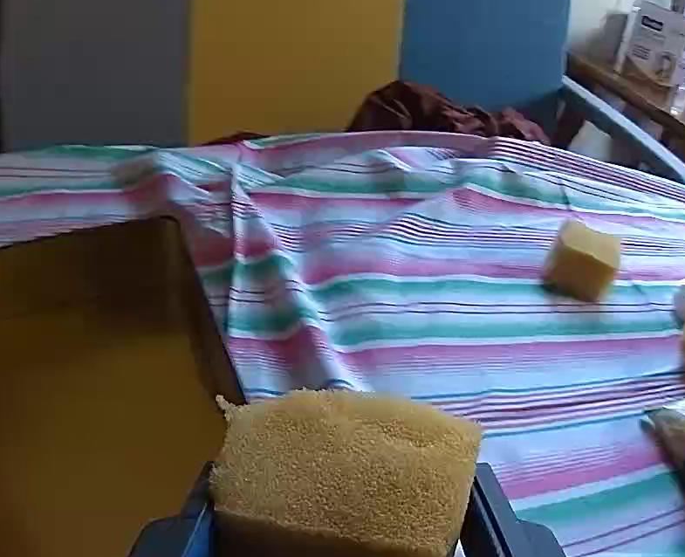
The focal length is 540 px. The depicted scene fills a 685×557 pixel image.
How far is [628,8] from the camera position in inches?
48.65

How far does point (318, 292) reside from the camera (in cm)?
35.4

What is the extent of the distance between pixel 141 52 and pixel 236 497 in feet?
3.040

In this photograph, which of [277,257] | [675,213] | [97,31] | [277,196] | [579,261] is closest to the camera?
[277,257]

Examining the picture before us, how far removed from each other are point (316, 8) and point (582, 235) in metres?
0.681

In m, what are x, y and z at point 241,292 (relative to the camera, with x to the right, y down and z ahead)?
(-0.062, 0.008, 0.328)

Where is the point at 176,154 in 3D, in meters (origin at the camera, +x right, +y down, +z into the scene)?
(-0.149, -0.114, 0.463)

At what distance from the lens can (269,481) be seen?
0.098 m

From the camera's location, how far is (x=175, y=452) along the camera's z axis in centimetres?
24.0

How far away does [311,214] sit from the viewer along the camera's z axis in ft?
1.406

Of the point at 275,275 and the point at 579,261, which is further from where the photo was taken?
the point at 579,261

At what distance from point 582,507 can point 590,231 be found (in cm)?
25.0

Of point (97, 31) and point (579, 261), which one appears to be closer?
point (579, 261)

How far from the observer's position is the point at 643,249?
0.476 metres

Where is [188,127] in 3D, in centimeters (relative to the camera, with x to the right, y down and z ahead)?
(-27.5, -27.6, 91.8)

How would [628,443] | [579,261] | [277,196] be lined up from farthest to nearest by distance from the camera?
1. [277,196]
2. [579,261]
3. [628,443]

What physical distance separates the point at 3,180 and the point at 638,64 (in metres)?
1.328

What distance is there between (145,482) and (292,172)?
1.116ft

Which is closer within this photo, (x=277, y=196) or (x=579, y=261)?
(x=579, y=261)

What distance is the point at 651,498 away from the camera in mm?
243

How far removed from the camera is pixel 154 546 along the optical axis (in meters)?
0.079

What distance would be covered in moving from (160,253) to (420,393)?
173 mm

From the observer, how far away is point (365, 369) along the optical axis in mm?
296
